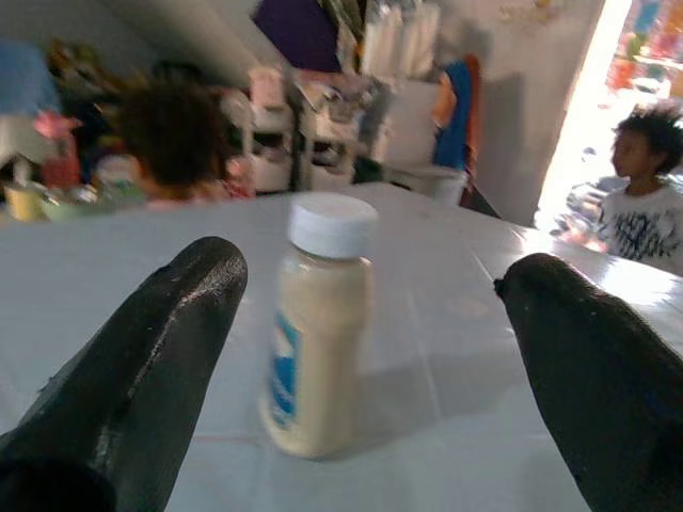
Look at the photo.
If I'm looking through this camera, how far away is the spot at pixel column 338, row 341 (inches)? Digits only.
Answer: 8.2
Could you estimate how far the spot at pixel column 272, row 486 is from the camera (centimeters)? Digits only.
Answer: 21.3
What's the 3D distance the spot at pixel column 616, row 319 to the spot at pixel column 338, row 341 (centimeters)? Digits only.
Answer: 14.7
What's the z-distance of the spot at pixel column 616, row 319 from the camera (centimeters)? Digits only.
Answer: 7.3
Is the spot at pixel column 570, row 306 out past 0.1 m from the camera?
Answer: No
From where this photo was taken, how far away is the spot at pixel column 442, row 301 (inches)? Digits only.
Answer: 17.3
